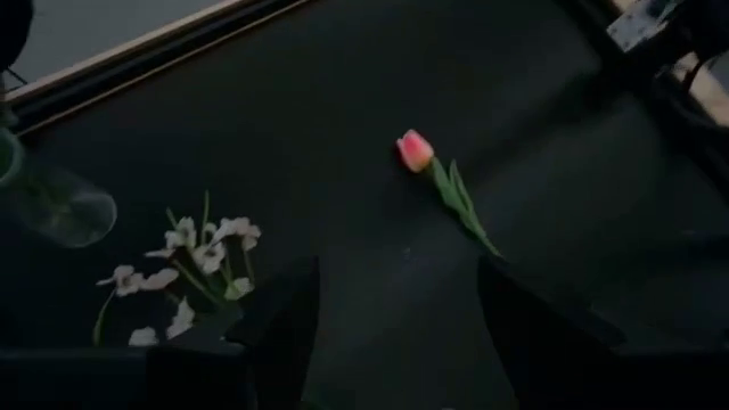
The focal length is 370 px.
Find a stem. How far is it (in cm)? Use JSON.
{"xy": [103, 311], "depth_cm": 33.1}
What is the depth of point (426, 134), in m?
0.48
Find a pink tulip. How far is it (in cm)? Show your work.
Position in the image: (416, 149)
Endpoints: (403, 137), (426, 165)
Span in the image = √((426 − 403)² + (165 − 137)²) = 36 px
True span ≈ 4.3 cm
Depth = focal length × true span / span in the image = 370 × 4.3 / 36 = 44.2 cm
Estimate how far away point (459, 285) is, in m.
0.44
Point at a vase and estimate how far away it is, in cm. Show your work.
Position in the image: (54, 201)
Endpoints: (25, 226), (61, 169)
Span in the image = √((61 − 25)² + (226 − 169)²) = 67 px
True span ≈ 5.1 cm
Depth = focal length × true span / span in the image = 370 × 5.1 / 67 = 28.2 cm
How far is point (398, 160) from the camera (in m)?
0.46
